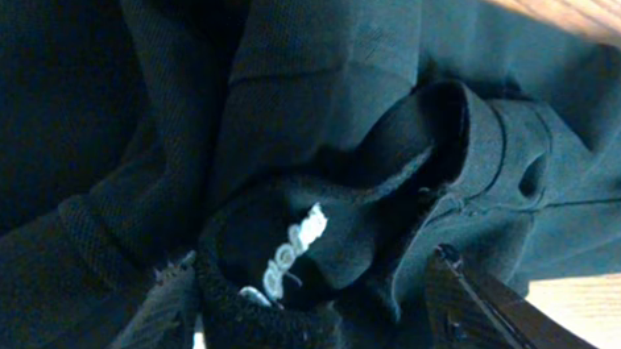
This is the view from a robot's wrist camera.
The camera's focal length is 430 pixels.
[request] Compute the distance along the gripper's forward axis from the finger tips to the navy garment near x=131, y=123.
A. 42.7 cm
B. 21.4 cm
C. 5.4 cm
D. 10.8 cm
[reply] C.
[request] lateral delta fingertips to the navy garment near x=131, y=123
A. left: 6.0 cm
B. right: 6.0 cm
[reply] A.
